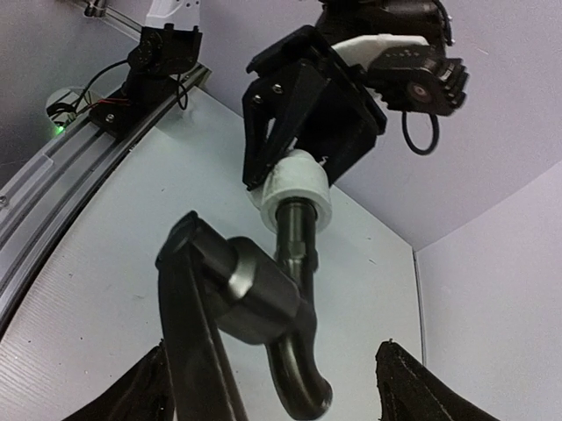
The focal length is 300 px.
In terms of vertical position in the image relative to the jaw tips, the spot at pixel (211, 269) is further up.
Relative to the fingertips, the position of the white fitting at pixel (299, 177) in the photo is higher.
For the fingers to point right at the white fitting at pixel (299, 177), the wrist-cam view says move up.
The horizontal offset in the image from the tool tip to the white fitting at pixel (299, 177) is 1 cm right.
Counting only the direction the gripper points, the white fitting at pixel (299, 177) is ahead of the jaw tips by 8 cm.
